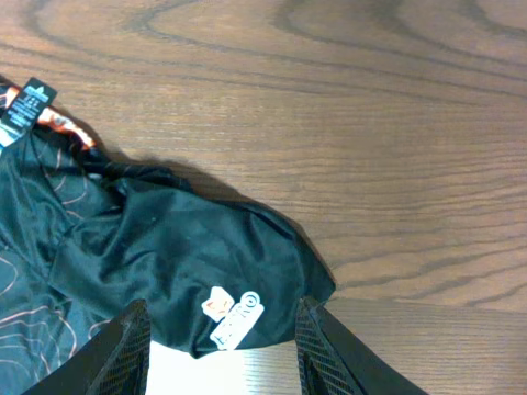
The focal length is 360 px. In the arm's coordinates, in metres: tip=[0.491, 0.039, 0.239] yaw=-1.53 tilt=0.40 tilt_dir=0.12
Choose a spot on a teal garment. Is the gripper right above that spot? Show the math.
Teal garment: pixel (22, 247)
Where the gripper would land: (230, 227)
Offset right in the image ≈ -0.198 m
Offset up in the image ≈ -0.022 m
Image right, in the arm's axes = (cos(yaw), sin(yaw)) = (cos(-1.53), sin(-1.53)) = (0.041, -0.999)
Image up, in the arm's axes = (-sin(yaw), cos(yaw)) = (0.999, 0.041)
Move = offset right × image right + offset up × image up = -0.198 × (0.041, -0.999) + (-0.022) × (0.999, 0.041) = (-0.030, 0.197) m
Target = tip + move = (0.491, 0.039) + (-0.030, 0.197) = (0.461, 0.236) m
Length of the move = √((-0.030)² + 0.197²) = 0.199 m
Lined up (within 0.02 m)? 0.199 ≥ 0.02, so no
